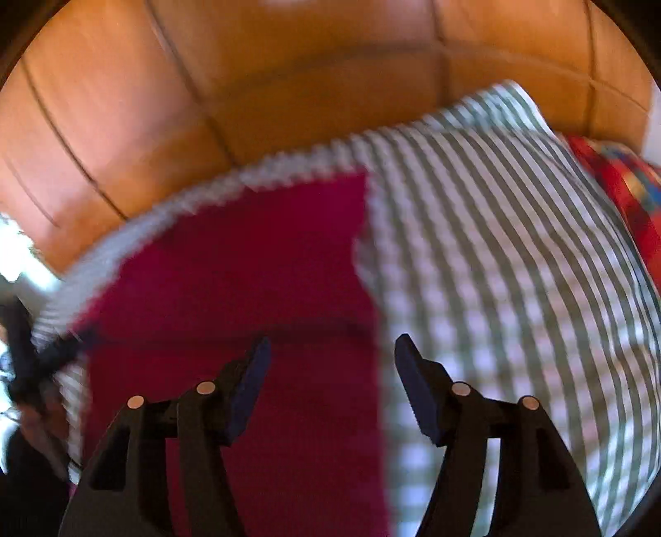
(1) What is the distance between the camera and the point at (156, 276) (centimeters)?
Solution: Somewhere near 26.0 centimeters.
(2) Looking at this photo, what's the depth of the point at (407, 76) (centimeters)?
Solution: Roughly 29.0 centimeters.
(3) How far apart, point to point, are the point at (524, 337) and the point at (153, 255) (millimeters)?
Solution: About 421 millimeters, straight-line.
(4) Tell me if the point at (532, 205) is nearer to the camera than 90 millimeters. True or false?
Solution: False
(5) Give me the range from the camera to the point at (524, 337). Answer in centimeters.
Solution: 14.3 centimeters from the camera.
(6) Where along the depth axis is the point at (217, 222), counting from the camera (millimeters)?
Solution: It's 278 millimeters away.
